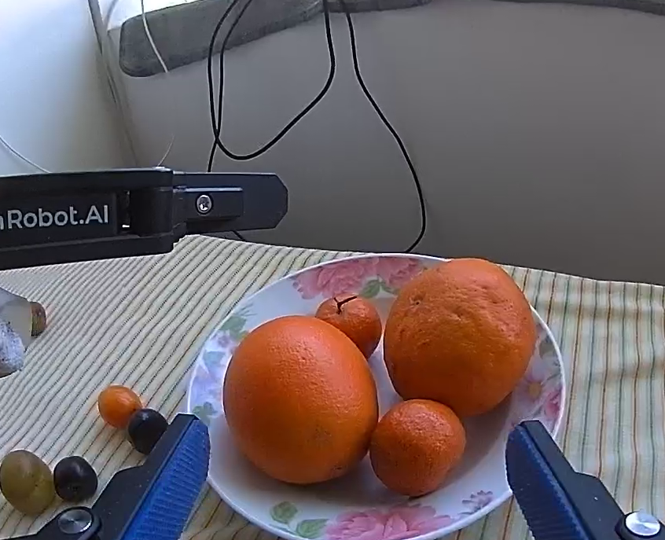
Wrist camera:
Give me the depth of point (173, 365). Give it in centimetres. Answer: 28.4 centimetres
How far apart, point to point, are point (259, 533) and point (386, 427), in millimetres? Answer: 75 millimetres
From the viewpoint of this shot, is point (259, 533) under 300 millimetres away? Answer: yes
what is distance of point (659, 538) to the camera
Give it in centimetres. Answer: 5.9 centimetres
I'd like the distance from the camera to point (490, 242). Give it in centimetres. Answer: 51.0 centimetres
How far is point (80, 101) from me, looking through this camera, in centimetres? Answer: 56.3 centimetres
